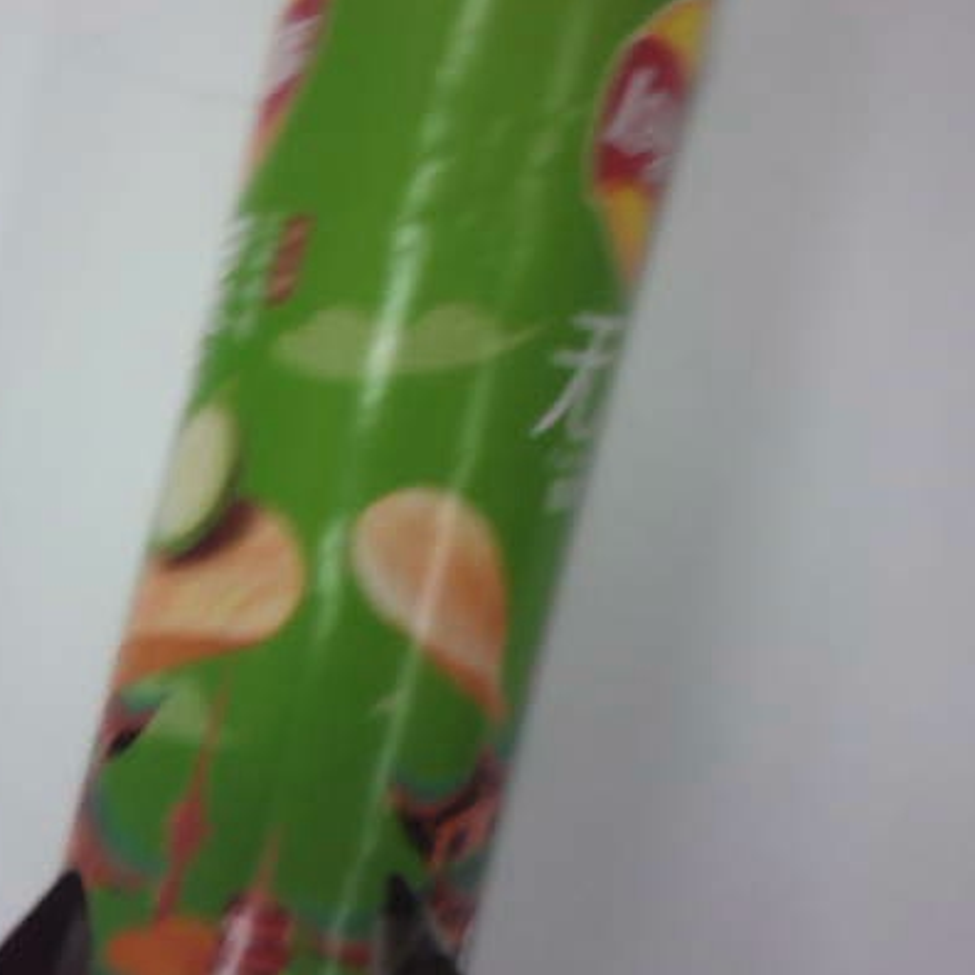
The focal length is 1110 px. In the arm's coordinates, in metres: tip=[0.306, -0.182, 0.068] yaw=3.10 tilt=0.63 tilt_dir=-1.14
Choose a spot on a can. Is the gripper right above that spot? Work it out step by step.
Can: at (491, 38)
Spot straight below the gripper: (421, 764)
Offset right in the image: about 0.009 m
Offset up in the image: about 0.102 m
Image right, in the arm's axes = (cos(yaw), sin(yaw)) = (cos(3.10), sin(3.10)) = (-0.999, 0.042)
Image up, in the arm's axes = (-sin(yaw), cos(yaw)) = (-0.042, -0.999)
Move = offset right * image right + offset up * image up = 0.009 * (-0.999, 0.042) + 0.102 * (-0.042, -0.999) = (-0.013, -0.102) m
New position = tip + move = (0.306, -0.182) + (-0.013, -0.102) = (0.293, -0.284) m
Length of the move = sqrt((-0.013)^2 + (-0.102)^2) = 0.103 m
Lined up (within 0.02 m)? 0.103 >= 0.02, so no
